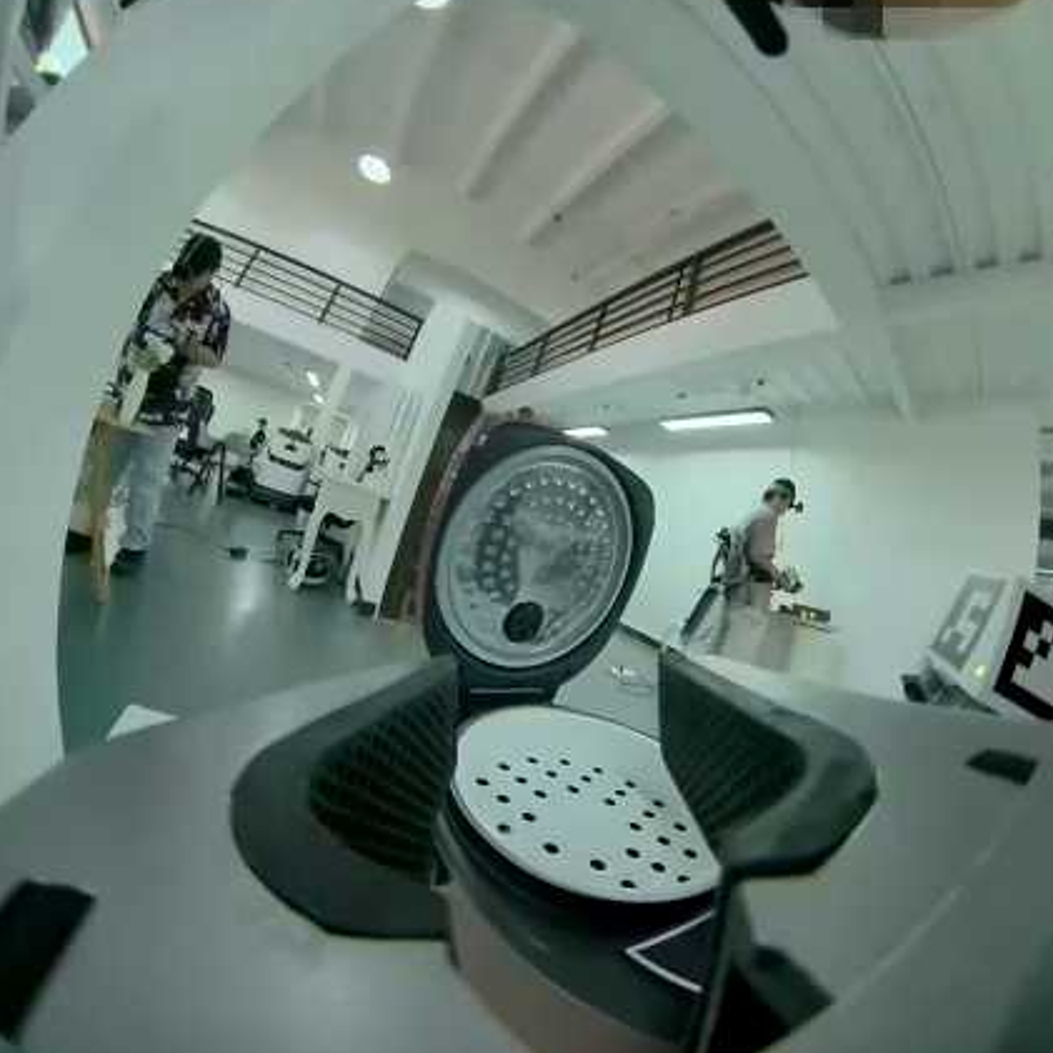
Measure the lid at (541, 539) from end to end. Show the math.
Real span ≈ 26.0 cm
Edges: (474, 687), (585, 446)
Span in the image = sqrt((585 - 474)^2 + (687 - 446)^2) = 265 px
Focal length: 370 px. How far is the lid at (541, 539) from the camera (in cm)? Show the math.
Distance from the camera = focal length * real span / span in the image = 370 * 26.0 / 265 = 36.3 cm
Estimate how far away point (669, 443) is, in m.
4.36
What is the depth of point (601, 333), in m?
4.29
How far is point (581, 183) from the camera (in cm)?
506.4
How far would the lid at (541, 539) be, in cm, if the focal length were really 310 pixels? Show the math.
Distance from the camera = focal length * real span / span in the image = 310 * 26.0 / 265 = 30.4 cm
